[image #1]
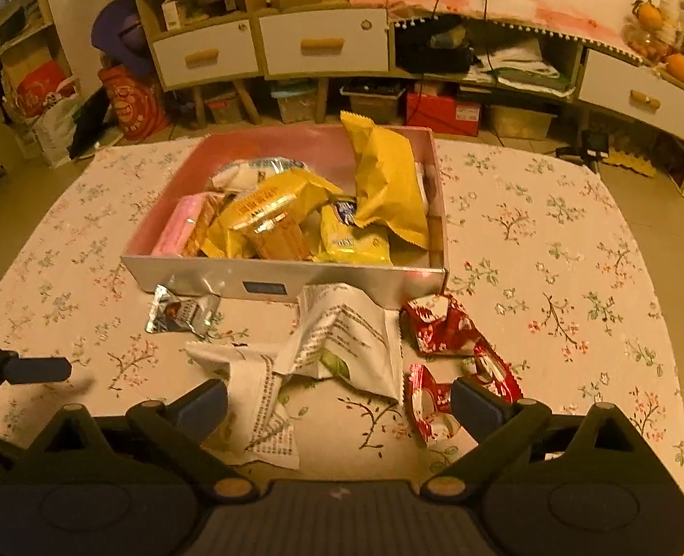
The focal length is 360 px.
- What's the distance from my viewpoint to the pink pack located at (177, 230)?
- about 28.9 cm
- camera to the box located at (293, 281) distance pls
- about 25.0 cm
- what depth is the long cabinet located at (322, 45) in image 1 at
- about 88.5 cm
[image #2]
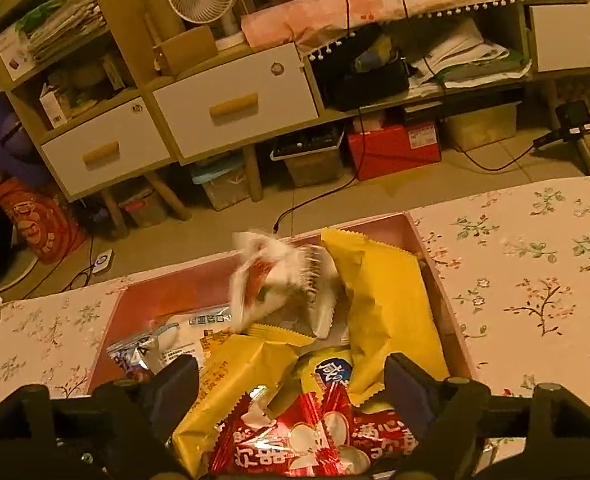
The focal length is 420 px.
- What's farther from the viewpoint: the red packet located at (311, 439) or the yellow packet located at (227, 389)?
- the yellow packet
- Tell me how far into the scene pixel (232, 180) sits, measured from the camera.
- about 114.2 cm
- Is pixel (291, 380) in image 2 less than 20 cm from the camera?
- nope
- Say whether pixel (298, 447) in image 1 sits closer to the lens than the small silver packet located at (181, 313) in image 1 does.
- yep
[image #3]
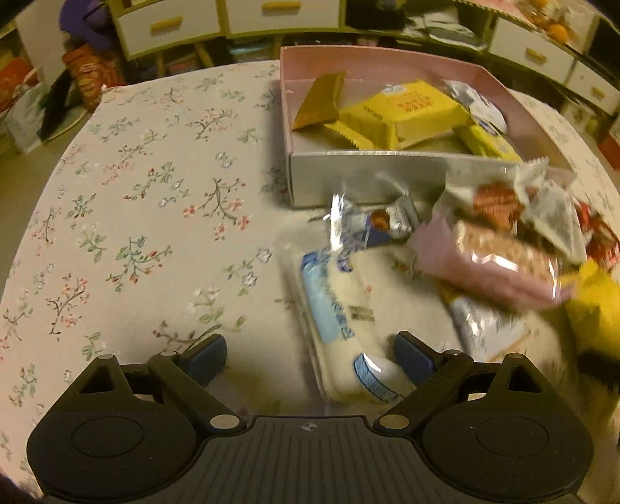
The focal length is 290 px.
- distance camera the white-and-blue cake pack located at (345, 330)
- about 13.8 cm
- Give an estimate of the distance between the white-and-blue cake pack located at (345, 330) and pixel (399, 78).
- about 30.7 cm
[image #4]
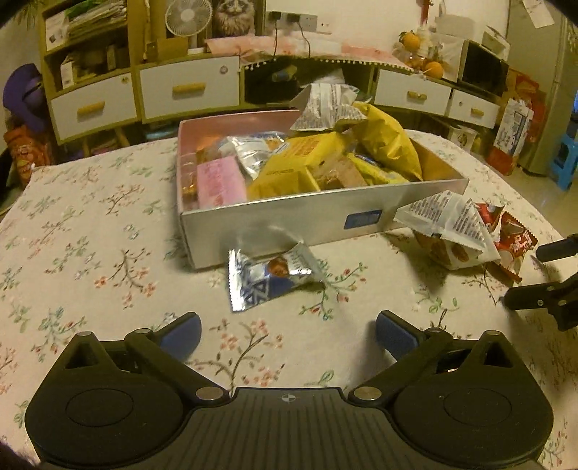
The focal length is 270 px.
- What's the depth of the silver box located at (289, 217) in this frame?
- about 17.2 cm
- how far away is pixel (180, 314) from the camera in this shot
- about 15.6 cm
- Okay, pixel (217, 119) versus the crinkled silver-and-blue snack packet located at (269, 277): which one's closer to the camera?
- the crinkled silver-and-blue snack packet located at (269, 277)
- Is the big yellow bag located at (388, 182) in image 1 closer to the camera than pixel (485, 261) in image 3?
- nope
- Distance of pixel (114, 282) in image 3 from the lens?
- about 17.4 cm
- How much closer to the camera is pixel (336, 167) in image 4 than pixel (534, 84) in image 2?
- 72.3 cm
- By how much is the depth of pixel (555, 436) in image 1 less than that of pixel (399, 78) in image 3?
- 20.9 cm
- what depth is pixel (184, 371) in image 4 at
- about 6.9 cm
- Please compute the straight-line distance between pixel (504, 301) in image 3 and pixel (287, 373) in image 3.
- about 12.8 cm
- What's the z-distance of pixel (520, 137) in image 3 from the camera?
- about 22.9 cm
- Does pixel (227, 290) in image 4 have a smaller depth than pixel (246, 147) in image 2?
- yep
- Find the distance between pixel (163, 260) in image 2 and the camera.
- about 109.3 cm
